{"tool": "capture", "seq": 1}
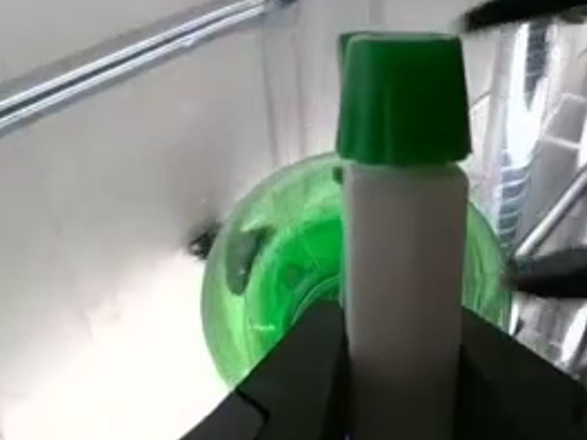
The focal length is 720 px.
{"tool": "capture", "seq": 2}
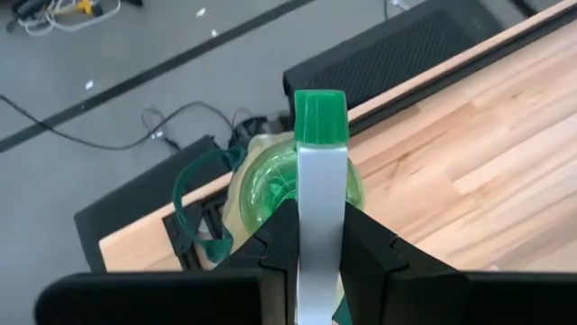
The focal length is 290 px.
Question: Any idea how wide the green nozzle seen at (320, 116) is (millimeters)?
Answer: 15 millimetres

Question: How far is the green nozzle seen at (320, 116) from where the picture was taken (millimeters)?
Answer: 82 millimetres

